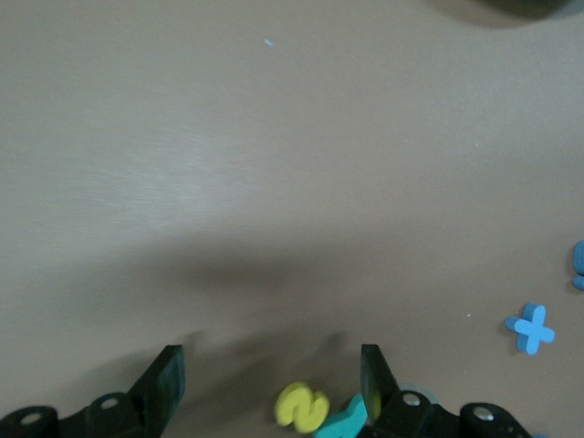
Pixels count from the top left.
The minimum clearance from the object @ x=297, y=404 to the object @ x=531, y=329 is 4.7 inches.
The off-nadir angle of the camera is 13 degrees.
